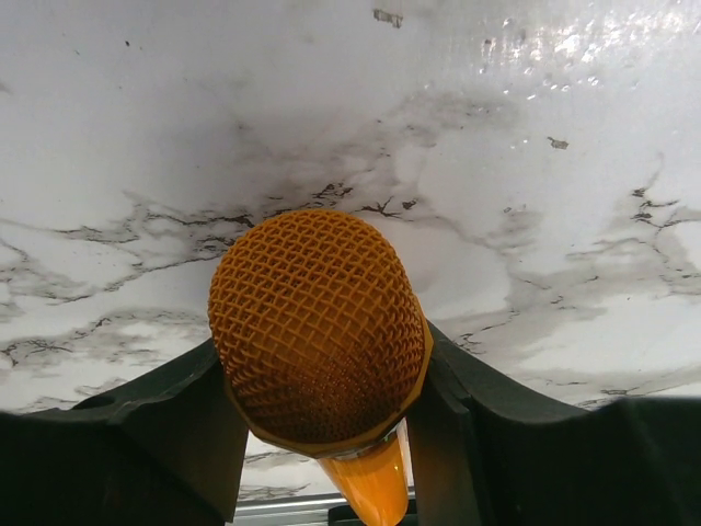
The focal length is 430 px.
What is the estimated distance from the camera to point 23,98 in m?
0.094

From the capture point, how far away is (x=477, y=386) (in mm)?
80

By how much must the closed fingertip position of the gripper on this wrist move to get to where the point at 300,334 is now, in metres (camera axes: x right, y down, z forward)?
(-0.004, -0.005, -0.062)

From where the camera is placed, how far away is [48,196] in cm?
11.2

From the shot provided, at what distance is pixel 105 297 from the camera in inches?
5.50

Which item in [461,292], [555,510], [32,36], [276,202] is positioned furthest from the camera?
[461,292]

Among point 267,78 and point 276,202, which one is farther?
point 276,202

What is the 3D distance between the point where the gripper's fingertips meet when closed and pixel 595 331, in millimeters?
103

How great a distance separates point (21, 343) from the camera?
154mm

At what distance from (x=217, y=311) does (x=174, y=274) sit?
4.8 centimetres

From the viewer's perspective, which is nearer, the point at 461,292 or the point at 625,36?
the point at 625,36

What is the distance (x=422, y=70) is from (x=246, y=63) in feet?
0.126

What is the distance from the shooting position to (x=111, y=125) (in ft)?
0.326

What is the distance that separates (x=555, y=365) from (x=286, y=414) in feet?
0.451

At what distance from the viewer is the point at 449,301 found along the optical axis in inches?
5.91

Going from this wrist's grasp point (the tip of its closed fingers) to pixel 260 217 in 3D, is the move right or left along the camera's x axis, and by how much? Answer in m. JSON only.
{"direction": "left", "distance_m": 0.020}

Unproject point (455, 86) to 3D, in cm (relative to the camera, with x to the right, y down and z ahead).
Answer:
(2.3, -4.2, 9.7)

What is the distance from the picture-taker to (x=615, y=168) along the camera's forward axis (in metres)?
0.115

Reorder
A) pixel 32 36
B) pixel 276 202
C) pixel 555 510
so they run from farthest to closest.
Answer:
pixel 276 202, pixel 32 36, pixel 555 510

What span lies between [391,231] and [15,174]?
0.325ft

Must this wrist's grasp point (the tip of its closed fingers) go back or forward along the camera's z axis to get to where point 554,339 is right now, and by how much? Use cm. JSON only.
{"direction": "forward", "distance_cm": 2.0}

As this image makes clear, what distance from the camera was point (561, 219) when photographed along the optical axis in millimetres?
127

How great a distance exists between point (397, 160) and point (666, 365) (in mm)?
166

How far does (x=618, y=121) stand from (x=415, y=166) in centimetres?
5.1

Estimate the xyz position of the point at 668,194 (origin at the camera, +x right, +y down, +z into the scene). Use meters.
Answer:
(0.091, -0.021, 0.122)

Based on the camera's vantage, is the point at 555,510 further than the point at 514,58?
No

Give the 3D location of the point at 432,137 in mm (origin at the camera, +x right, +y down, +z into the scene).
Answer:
(19, -32, 106)
